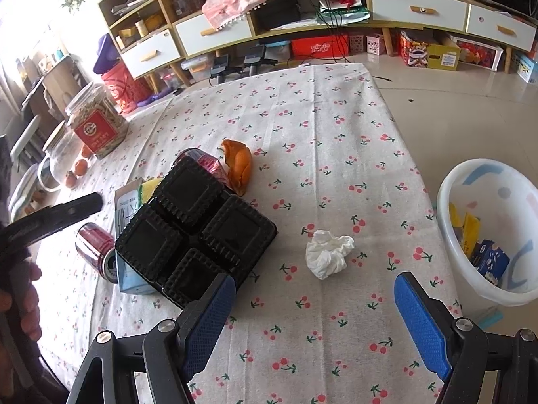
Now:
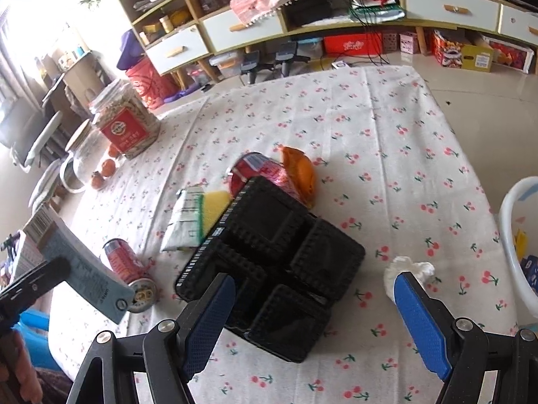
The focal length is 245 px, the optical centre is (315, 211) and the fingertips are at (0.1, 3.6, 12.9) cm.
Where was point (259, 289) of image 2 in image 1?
[174, 250]
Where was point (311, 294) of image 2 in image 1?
[219, 259]
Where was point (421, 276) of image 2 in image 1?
[342, 249]
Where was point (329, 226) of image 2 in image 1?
[240, 201]
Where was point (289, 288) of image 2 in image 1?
[200, 252]
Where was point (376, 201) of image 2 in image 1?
[306, 184]
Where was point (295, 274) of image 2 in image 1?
[205, 240]
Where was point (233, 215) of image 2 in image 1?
[161, 187]
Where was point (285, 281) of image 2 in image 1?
[197, 246]
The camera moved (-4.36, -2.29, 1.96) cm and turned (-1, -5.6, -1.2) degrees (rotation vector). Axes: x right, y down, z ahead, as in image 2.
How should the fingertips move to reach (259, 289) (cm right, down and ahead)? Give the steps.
In image 1: (174, 250)
Lens distortion: too large to triangulate
Depth: about 15.5 cm
Right of the camera: about -3.8 cm
Down from the camera: about 5.2 cm
Offset = (right, down, depth) - fingertips = (-3.8, 5.2, 15.5) - (0.1, 3.6, 12.9) = (-3.9, 1.6, 2.6) cm
If I closed now, would that point be between the fingertips? no
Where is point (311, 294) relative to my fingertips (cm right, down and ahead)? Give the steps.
In image 1: (219, 259)
Lens distortion: too large to triangulate
Depth: about 17.1 cm
Right of the camera: about -0.3 cm
Down from the camera: about 6.0 cm
Offset = (right, down, depth) - fingertips = (-0.3, 6.0, 17.1) - (0.1, 3.6, 12.9) = (-0.4, 2.4, 4.2) cm
If I closed now, would that point be between the fingertips? no
